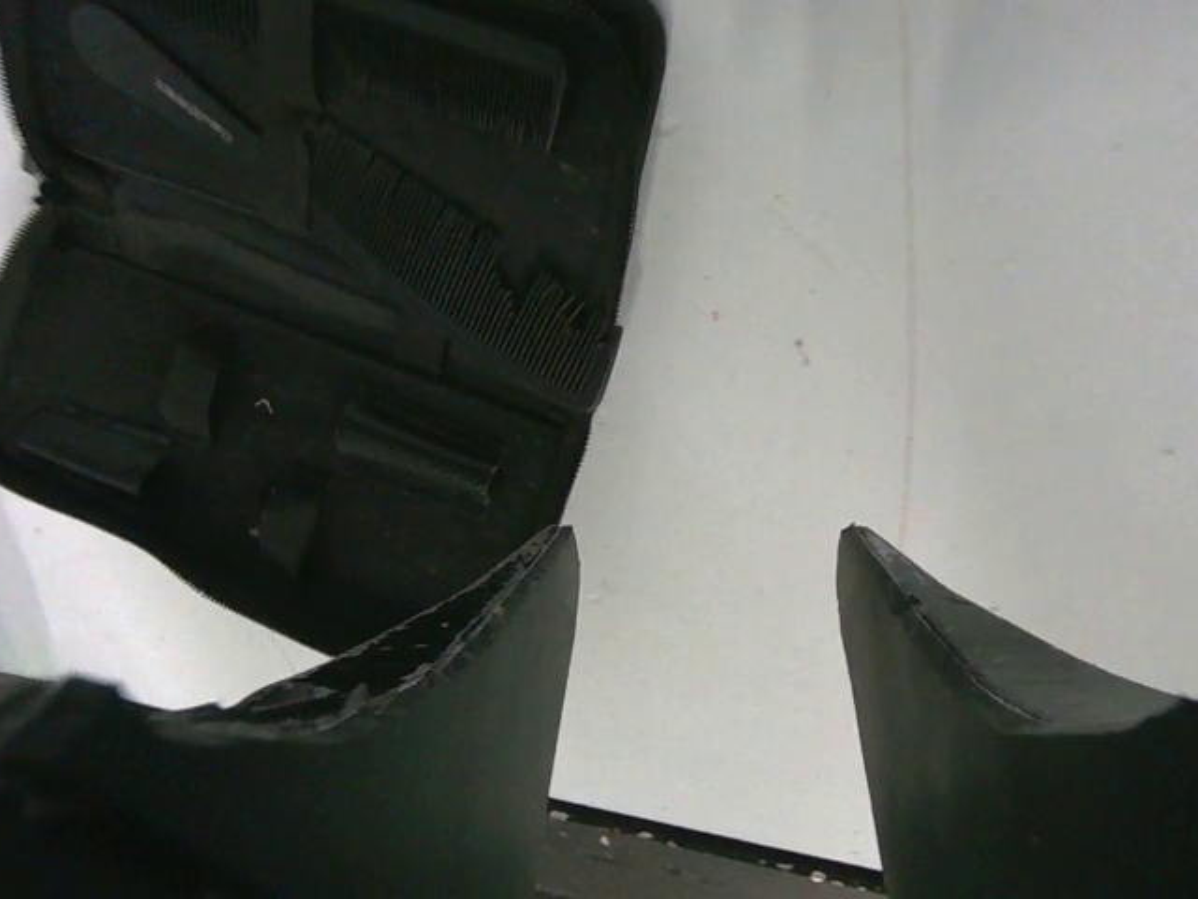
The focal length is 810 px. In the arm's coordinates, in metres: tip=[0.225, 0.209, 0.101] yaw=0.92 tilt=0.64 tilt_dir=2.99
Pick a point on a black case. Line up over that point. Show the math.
Black case: at (292, 347)
Spot straight below the gripper: (816, 416)
Offset right in the picture ≈ -0.170 m
Offset up in the picture ≈ 0.012 m
Picture right, in the arm's axes = (cos(yaw), sin(yaw)) = (cos(0.92), sin(0.92)) = (0.606, 0.796)
Picture up, in the arm's axes = (-sin(yaw), cos(yaw)) = (-0.796, 0.606)
Move = offset right · picture right + offset up · picture up = -0.170 · (0.606, 0.796) + 0.012 · (-0.796, 0.606) = (-0.113, -0.128) m
Goal = tip + move = (0.225, 0.209) + (-0.113, -0.128) = (0.112, 0.081) m
Distance to move = √((-0.113)² + (-0.128)²) = 0.171 m
Already lined up (within 0.02 m)? 0.171 ≥ 0.02, so no
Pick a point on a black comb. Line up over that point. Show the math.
Black comb: at (414, 57)
Spot straight below the gripper: (816, 416)
Offset right in the picture ≈ -0.111 m
Offset up in the picture ≈ 0.096 m
Picture right, in the arm's axes = (cos(yaw), sin(yaw)) = (cos(0.92), sin(0.92)) = (0.606, 0.796)
Picture up, in the arm's axes = (-sin(yaw), cos(yaw)) = (-0.796, 0.606)
Move = offset right · picture right + offset up · picture up = -0.111 · (0.606, 0.796) + 0.096 · (-0.796, 0.606) = (-0.144, -0.030) m
Goal = tip + move = (0.225, 0.209) + (-0.144, -0.030) = (0.081, 0.179) m
Distance to move = √((-0.144)² + (-0.030)²) = 0.147 m
Already lined up (within 0.02 m)? 0.147 ≥ 0.02, so no
